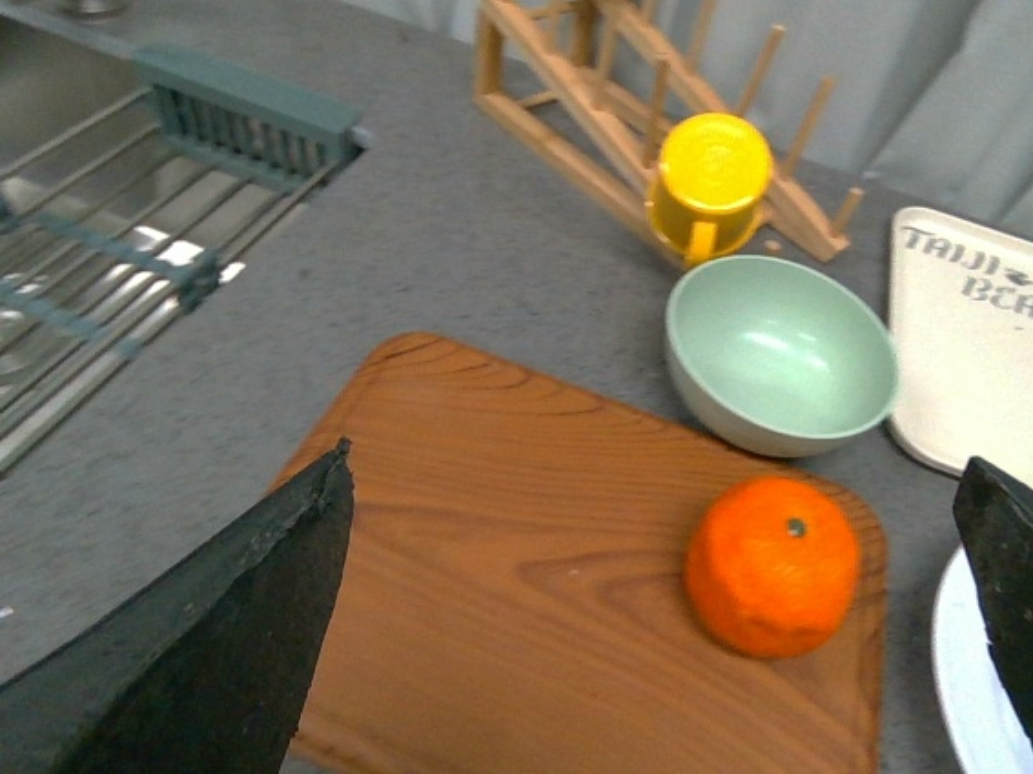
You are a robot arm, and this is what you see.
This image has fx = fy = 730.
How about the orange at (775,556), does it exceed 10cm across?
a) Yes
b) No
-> b) No
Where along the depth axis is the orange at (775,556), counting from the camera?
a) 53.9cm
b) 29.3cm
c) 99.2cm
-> b) 29.3cm
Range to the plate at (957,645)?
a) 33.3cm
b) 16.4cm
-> a) 33.3cm
